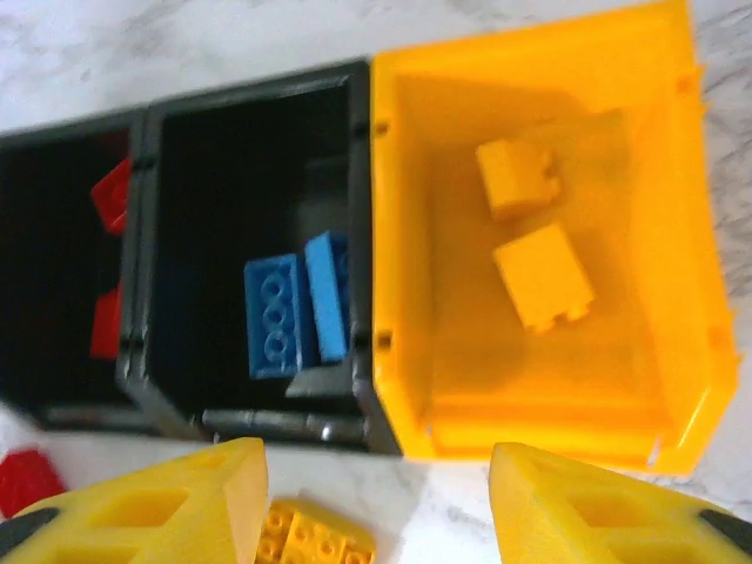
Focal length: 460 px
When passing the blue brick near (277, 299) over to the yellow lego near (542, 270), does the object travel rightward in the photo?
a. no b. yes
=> b. yes
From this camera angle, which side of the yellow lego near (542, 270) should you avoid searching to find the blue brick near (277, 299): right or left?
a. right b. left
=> a. right
